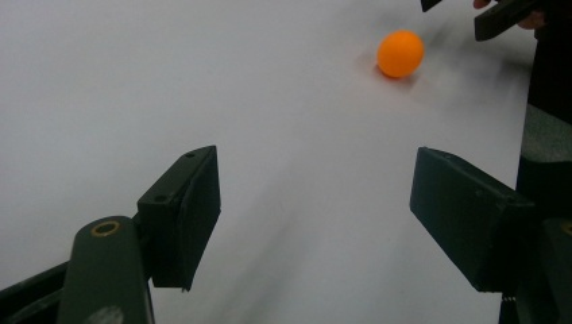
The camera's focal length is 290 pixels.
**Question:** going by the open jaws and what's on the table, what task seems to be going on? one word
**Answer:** Grasping

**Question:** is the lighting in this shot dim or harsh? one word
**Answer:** Dim

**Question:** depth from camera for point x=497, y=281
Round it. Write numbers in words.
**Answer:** Seven centimetres

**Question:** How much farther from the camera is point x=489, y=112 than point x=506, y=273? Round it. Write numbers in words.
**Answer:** Twenty centimetres

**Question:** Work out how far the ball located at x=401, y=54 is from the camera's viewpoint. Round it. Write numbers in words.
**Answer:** Twenty-five centimetres

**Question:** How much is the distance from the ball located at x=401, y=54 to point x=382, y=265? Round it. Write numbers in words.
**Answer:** Eighteen centimetres

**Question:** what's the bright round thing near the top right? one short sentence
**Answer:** It's an orange ball, probably a ping-pong ball.

